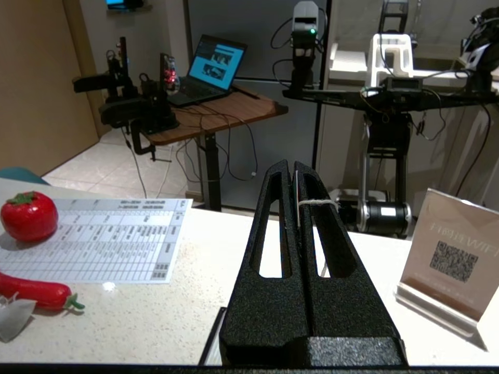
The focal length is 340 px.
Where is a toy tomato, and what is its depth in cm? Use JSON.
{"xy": [28, 215], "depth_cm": 50.8}
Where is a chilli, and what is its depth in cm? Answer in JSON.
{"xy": [30, 291], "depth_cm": 41.6}
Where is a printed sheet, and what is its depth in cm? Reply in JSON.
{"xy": [101, 243], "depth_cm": 53.0}
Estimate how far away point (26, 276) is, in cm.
47.3
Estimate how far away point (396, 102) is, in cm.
116.5
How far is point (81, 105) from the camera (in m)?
2.439
